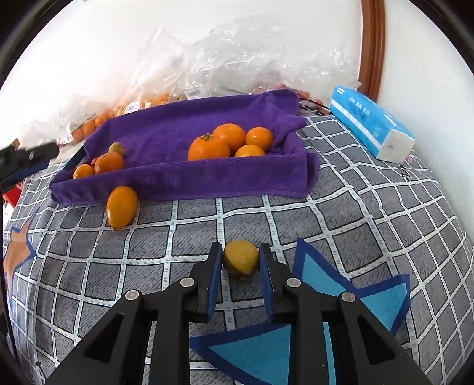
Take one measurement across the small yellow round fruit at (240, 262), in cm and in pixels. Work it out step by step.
Real size ≈ 2.3 cm
Edges: (240, 239), (240, 276)
Apparent size = 276 - 239 = 37 px
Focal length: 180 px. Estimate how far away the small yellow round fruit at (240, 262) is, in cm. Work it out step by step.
Distance = focal length * real size / apparent size = 180 * 2.3 / 37 = 11.2 cm
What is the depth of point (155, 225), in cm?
15.1
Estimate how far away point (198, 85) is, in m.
0.304
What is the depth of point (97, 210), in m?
0.162
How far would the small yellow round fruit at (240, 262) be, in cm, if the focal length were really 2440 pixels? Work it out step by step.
Distance = focal length * real size / apparent size = 2440 * 2.3 / 37 = 151.7 cm
